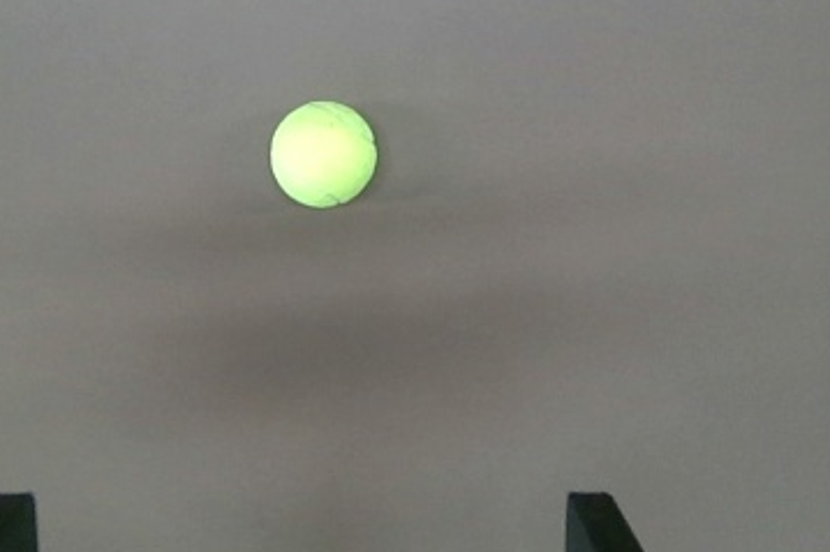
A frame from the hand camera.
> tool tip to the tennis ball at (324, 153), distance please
Around 0.382 metres to the tennis ball at (324, 153).
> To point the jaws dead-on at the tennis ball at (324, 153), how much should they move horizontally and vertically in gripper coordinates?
You'd move 0.012 metres to the left and 0.039 metres up.
